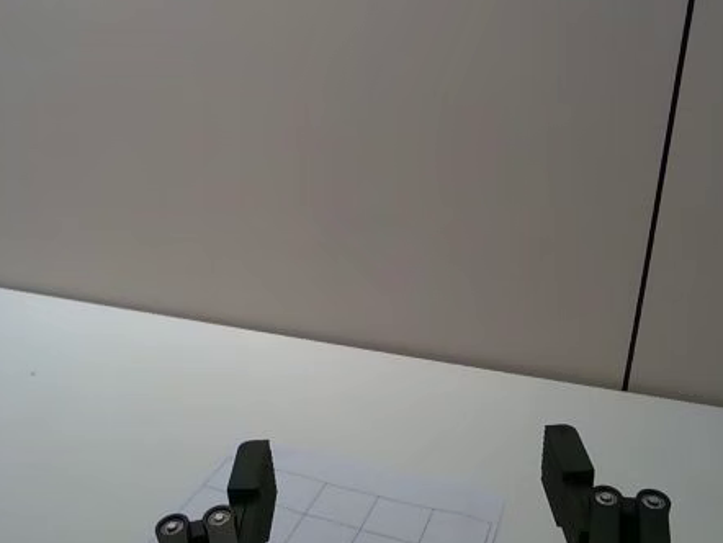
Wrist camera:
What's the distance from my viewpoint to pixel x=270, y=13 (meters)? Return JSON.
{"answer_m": 0.530}
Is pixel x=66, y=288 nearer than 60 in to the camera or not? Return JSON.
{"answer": true}
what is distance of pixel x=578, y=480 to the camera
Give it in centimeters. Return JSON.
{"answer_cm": 14.8}
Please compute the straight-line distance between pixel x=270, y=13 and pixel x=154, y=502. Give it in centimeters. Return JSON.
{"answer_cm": 38.2}
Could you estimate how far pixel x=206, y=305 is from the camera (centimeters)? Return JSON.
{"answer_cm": 66.3}
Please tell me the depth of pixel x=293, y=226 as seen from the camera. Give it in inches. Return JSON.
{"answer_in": 23.5}
